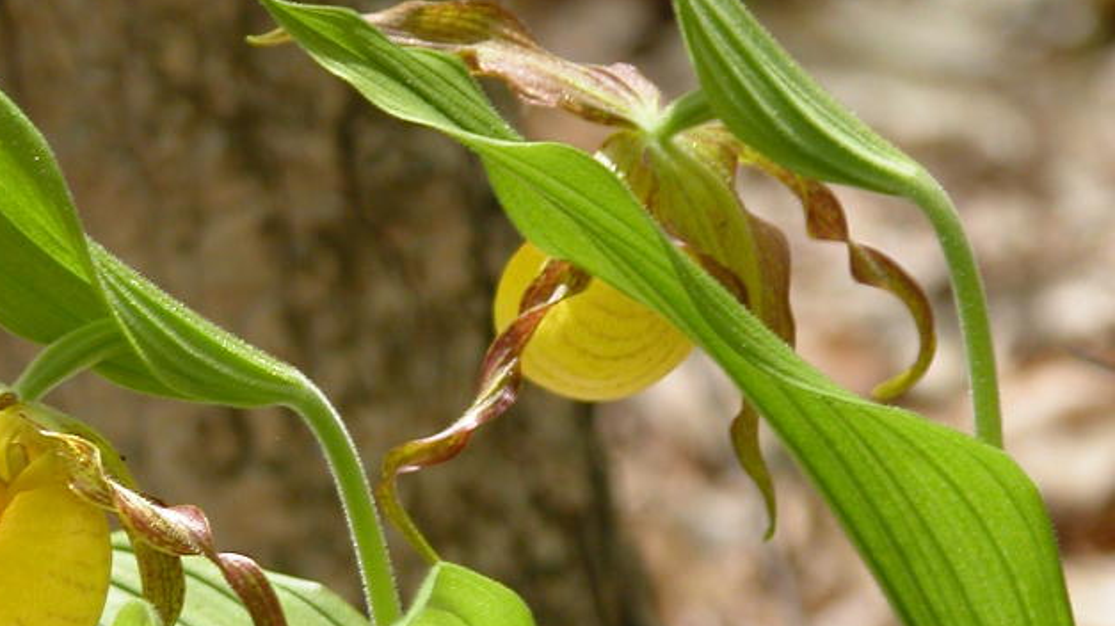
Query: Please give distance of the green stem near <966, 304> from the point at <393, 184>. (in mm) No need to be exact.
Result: 171 mm
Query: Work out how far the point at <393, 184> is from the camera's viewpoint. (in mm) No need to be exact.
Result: 539 mm
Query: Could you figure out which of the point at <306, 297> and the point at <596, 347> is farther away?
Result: the point at <306, 297>
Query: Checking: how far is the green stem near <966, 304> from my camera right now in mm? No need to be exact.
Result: 384 mm
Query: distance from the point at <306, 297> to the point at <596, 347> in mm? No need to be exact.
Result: 150 mm
